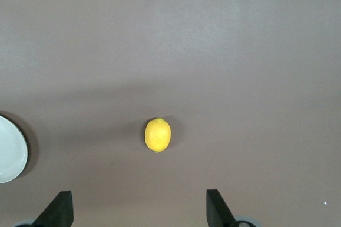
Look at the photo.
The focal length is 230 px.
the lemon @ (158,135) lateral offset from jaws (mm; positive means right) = 21
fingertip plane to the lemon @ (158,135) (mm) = 373
